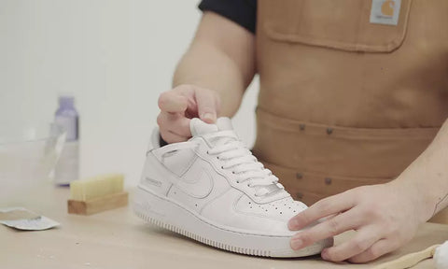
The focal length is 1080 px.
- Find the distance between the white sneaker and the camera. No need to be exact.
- 1.5 m.
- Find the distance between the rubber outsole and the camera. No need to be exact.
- 1.5 m.
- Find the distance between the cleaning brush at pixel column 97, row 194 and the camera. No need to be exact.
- 1.8 m.
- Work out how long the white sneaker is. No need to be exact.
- 0.3 m.
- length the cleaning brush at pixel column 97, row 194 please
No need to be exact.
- 0.1 m.
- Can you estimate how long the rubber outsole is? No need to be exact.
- 0.3 m.
